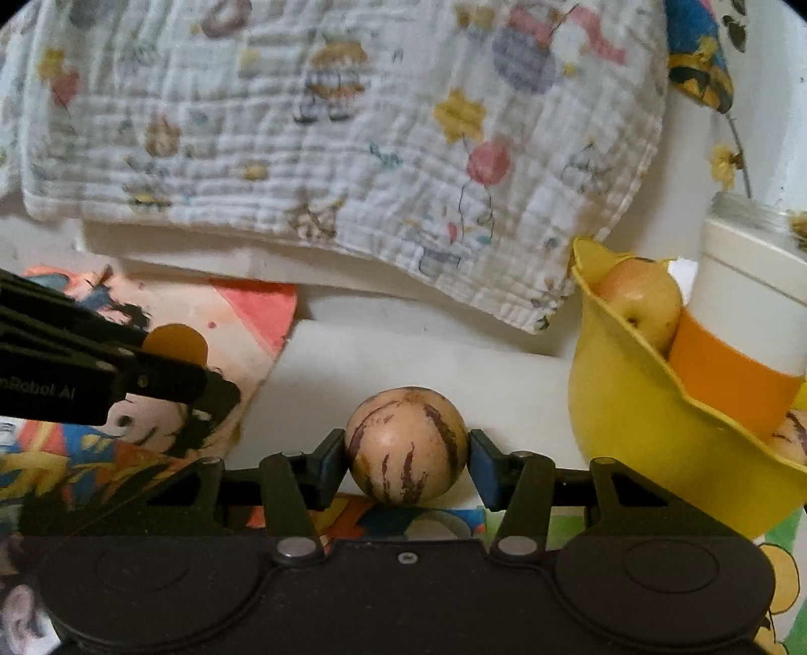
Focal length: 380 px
From the image, the width of the striped fruit at (404, 437) is estimated at 4 centimeters.
The camera's distance to the yellow wavy-rimmed bowl at (631, 412) comes out to 13 centimeters.
